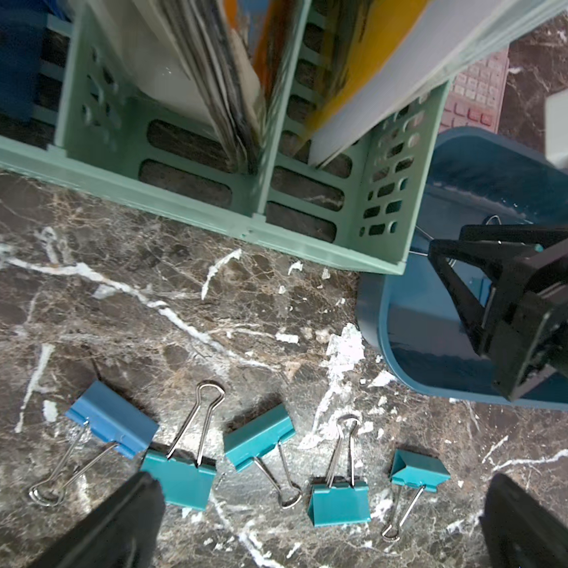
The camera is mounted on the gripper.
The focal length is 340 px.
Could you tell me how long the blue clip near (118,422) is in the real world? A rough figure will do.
5 centimeters or so.
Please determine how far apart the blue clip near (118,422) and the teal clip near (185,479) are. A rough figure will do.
About 6 centimeters.
